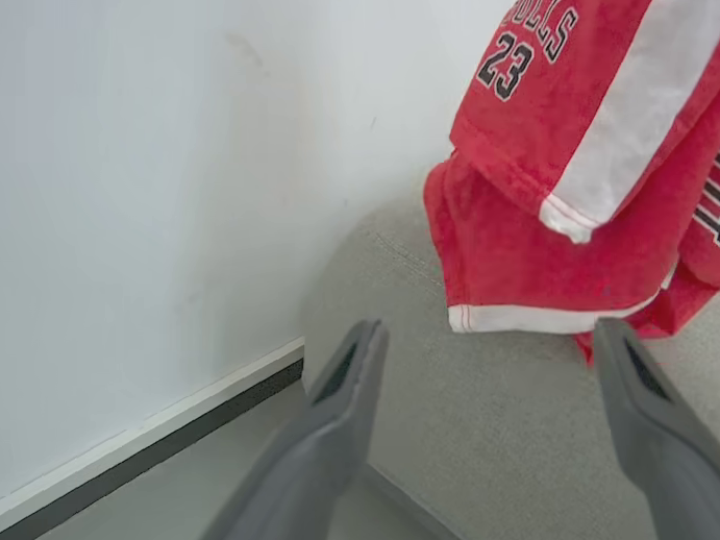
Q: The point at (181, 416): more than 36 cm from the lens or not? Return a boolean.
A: True
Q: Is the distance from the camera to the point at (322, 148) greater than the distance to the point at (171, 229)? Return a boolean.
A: True
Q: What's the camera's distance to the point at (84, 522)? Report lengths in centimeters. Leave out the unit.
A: 55.2
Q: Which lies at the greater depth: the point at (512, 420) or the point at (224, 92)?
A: point at (224, 92)
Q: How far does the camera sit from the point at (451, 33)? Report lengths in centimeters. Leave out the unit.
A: 59.4
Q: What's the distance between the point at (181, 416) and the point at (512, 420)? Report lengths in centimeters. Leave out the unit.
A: 37.1
